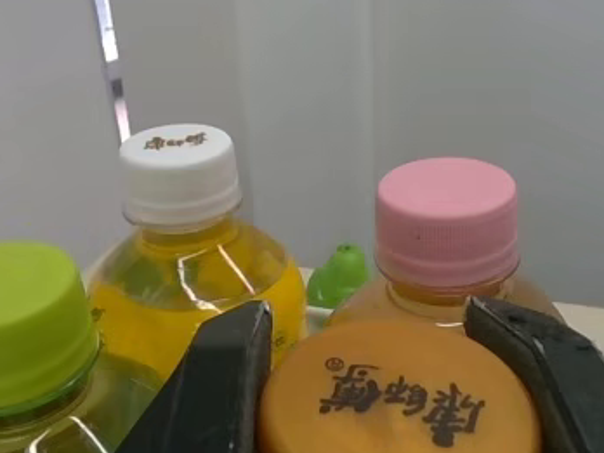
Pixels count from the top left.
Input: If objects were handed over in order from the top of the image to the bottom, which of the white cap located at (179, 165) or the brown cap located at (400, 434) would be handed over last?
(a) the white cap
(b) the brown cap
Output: (b) the brown cap
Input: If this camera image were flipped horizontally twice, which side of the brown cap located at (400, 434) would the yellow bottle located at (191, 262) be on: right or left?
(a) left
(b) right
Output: (a) left
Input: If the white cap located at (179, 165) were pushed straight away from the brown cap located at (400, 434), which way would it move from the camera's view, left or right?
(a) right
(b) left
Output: (b) left
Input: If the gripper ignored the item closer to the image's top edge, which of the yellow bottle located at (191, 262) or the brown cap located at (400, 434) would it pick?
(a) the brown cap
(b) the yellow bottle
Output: (a) the brown cap
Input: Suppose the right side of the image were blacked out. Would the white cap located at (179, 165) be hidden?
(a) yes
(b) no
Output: (b) no
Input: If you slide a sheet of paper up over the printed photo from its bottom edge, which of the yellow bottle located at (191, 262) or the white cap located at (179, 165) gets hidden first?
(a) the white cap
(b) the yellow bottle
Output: (b) the yellow bottle
